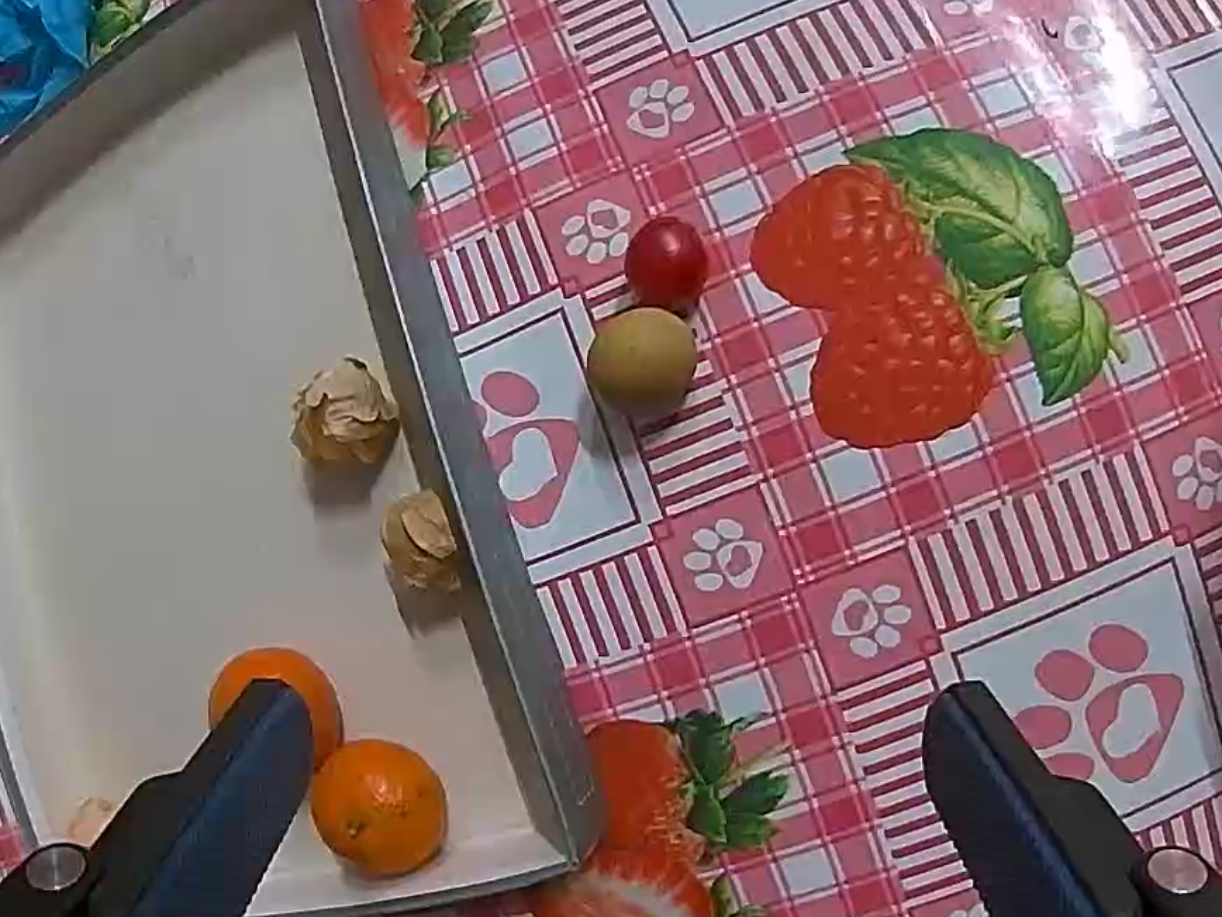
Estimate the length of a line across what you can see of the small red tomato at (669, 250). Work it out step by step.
True size ≈ 2.3 cm
Endpoints: (657, 306), (676, 219)
Apparent size = √((676 − 657)² + (306 − 219)²) = 89 px
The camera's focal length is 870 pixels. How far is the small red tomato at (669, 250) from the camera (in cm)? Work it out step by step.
Distance from the camera = focal length × true size ÷ apparent size = 870 × 2.3 ÷ 89 = 22.5 cm
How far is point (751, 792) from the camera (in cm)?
21.4
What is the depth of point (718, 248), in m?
0.227
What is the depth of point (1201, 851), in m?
0.179
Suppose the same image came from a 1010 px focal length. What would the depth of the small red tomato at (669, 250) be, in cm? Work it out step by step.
Distance from the camera = focal length × true size ÷ apparent size = 1010 × 2.3 ÷ 89 = 26.1 cm
